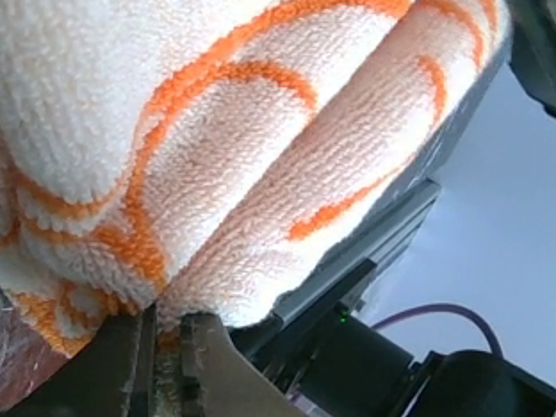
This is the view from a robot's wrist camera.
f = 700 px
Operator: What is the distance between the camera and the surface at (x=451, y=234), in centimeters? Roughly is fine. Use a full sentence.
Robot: The depth of the surface at (x=451, y=234) is 75 centimeters.
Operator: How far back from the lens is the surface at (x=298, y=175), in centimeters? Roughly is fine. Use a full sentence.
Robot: The surface at (x=298, y=175) appears at a camera distance of 14 centimeters.
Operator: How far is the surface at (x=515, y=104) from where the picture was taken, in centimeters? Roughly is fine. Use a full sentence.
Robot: Measured from the camera, the surface at (x=515, y=104) is 68 centimeters away.
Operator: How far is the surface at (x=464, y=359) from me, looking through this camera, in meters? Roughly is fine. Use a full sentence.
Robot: The estimated depth of the surface at (x=464, y=359) from the camera is 0.45 meters.
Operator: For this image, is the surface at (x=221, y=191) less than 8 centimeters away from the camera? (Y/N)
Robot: N
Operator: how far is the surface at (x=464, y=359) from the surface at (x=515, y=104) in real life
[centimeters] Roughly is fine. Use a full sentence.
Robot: A string stretched from the surface at (x=515, y=104) to the surface at (x=464, y=359) would measure 31 centimeters.
